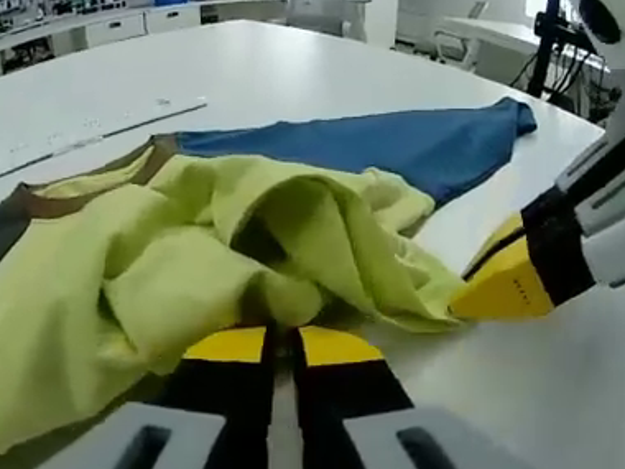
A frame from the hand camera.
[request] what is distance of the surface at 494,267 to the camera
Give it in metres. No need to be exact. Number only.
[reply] 0.12
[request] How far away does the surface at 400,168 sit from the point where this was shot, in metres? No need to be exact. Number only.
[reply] 0.24
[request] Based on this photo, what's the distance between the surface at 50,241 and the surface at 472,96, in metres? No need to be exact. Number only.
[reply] 0.49
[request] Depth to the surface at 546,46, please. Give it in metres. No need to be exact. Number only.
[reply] 0.56
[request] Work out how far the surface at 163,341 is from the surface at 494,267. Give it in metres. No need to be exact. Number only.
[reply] 0.12
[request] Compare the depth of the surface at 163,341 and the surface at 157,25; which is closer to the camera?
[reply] surface at 163,341
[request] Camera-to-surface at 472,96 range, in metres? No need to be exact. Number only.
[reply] 0.41
